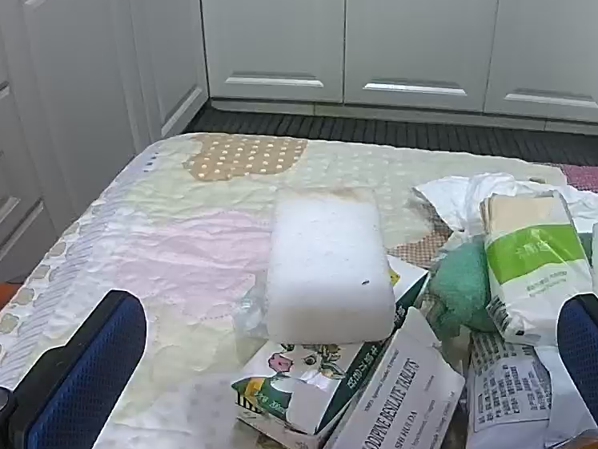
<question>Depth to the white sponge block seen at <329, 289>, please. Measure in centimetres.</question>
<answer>21.9</answer>
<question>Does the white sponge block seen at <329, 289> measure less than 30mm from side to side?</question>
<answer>no</answer>
